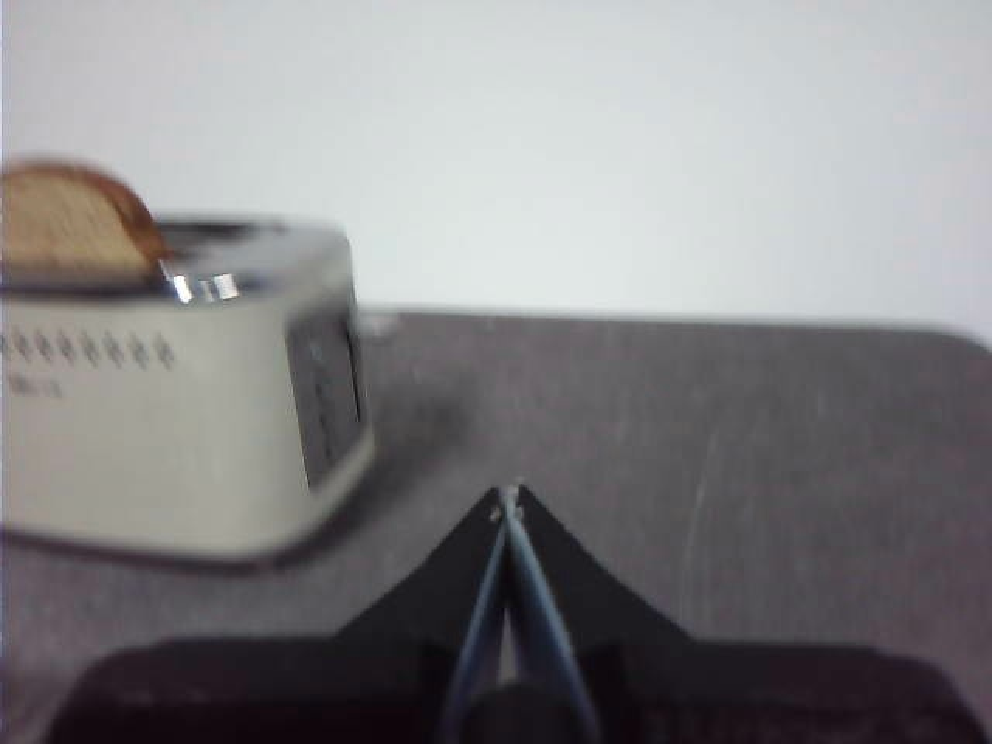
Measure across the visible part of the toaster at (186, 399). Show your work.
Real span ≈ 20.0 cm
Endpoints: (186, 220), (186, 555)
Span in the image = 555 - 220 = 335 px
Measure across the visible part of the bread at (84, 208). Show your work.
Real span ≈ 5.3 cm
Endpoints: (83, 272), (86, 167)
Span in the image = √((86 - 83)² + (272 - 167)²) = 105 px
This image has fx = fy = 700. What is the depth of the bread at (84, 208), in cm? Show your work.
Depth = focal length × real span / span in the image = 700 × 5.3 / 105 = 35.3 cm
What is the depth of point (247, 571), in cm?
40.9
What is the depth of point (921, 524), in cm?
43.6
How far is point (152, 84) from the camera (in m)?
0.790
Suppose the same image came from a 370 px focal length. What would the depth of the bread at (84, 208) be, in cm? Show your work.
Depth = focal length × real span / span in the image = 370 × 5.3 / 105 = 18.7 cm
